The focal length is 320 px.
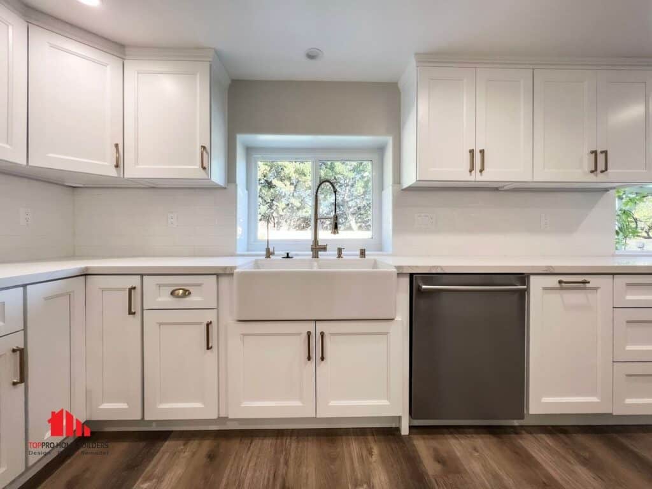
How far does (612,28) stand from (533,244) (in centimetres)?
126

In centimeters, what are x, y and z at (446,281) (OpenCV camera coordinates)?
(60, 18, 158)

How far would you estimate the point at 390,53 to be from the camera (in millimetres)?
1895

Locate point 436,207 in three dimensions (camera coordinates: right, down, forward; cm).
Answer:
(78, -26, 225)

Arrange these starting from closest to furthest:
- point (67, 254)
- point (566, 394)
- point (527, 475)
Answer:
point (527, 475)
point (566, 394)
point (67, 254)

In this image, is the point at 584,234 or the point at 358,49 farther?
the point at 584,234

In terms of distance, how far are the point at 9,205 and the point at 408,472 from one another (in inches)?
93.8

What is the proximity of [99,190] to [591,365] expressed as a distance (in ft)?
10.1

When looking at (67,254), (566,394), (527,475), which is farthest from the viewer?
(67,254)

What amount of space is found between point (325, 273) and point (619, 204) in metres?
2.47

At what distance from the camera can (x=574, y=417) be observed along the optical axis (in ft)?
5.67

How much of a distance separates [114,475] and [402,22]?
2480 mm

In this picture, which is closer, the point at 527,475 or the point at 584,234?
the point at 527,475

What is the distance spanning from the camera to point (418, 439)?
1593 millimetres

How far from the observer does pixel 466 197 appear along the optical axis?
7.34 feet

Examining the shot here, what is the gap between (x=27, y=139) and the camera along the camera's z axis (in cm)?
150

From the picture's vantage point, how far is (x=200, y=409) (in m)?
1.57

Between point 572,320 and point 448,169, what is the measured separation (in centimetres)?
102

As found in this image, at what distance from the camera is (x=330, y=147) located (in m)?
2.49

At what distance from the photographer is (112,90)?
1.77 m

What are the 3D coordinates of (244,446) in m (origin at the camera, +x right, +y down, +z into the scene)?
(-0.39, 0.98, 1.55)

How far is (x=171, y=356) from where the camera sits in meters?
1.56

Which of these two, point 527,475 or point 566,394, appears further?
point 566,394
